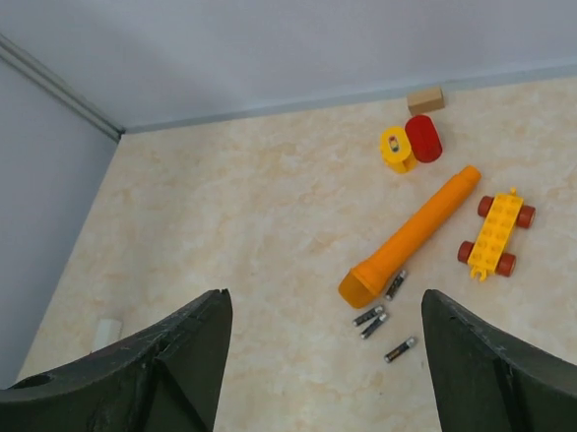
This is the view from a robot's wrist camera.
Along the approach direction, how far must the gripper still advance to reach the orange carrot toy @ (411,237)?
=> about 26.2 cm
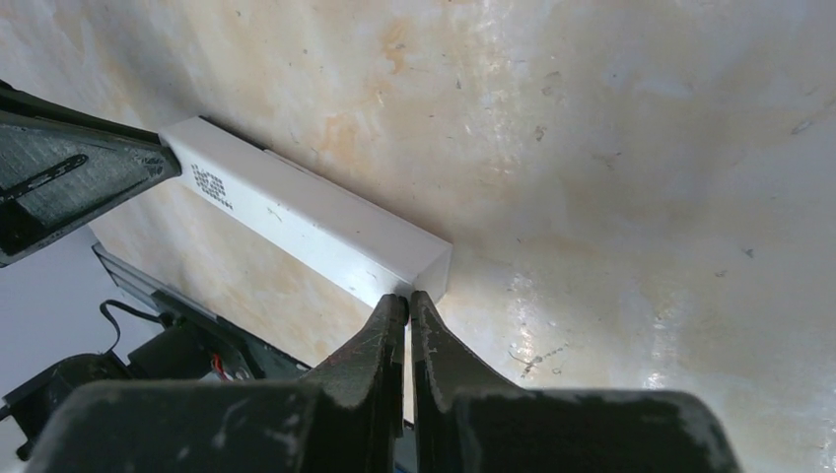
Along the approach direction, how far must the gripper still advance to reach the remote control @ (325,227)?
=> about 2.1 cm
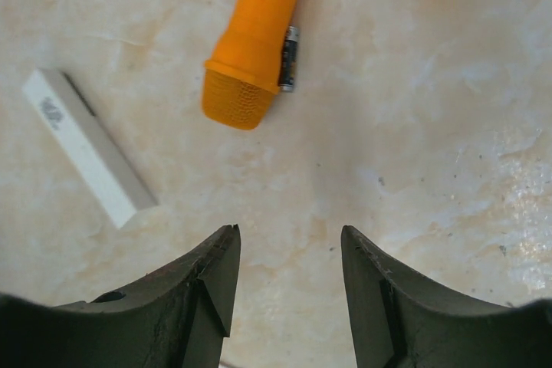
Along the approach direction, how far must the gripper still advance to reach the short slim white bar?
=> about 11.8 cm
